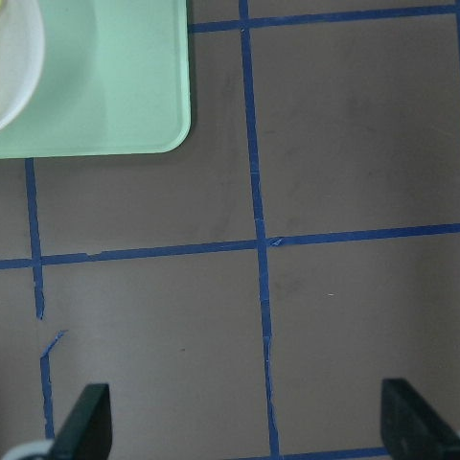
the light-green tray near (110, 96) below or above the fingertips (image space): above
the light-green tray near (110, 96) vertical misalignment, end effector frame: 17.0 cm up
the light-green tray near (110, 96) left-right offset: 12.2 cm to the left
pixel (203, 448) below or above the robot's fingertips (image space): below
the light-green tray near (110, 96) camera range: 47.9 cm
